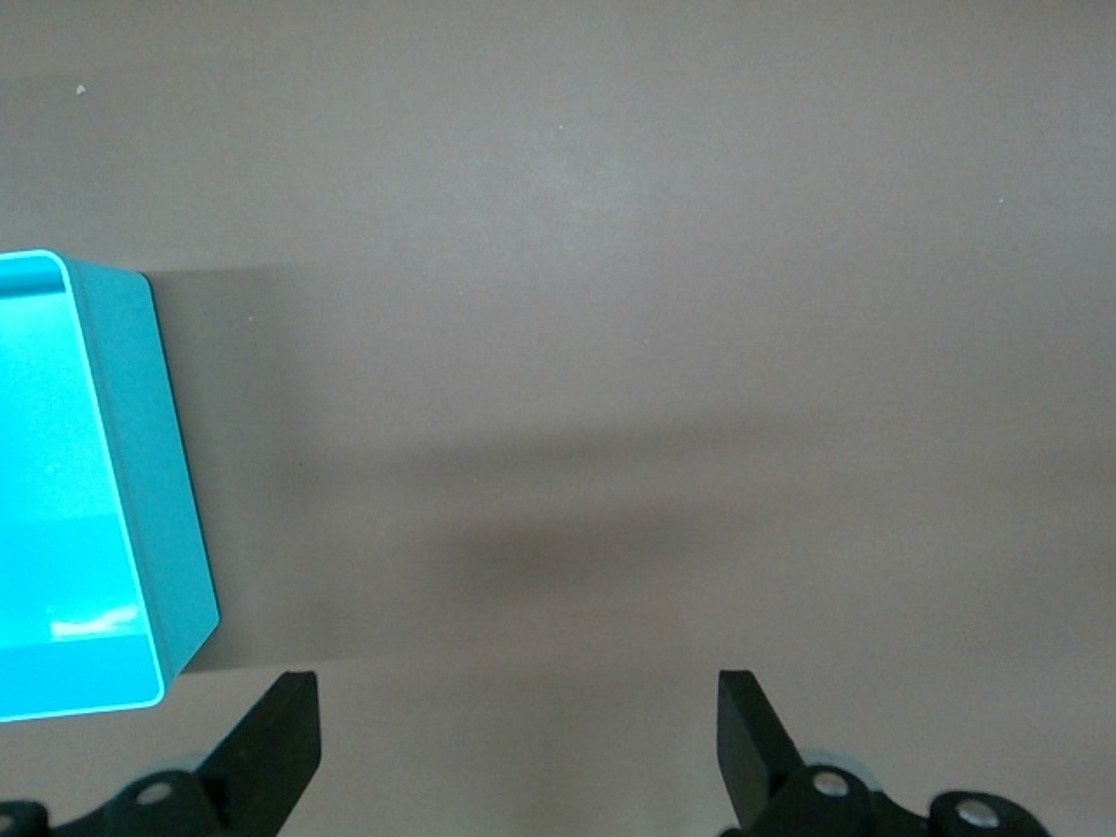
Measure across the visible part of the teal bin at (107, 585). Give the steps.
Physical size ≈ 31.9 cm
Opposite edges: (108, 267), (108, 708)
Apparent size = 708 - 267 = 441 px
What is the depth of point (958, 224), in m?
0.516
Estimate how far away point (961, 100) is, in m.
0.499
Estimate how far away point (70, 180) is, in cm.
51.0
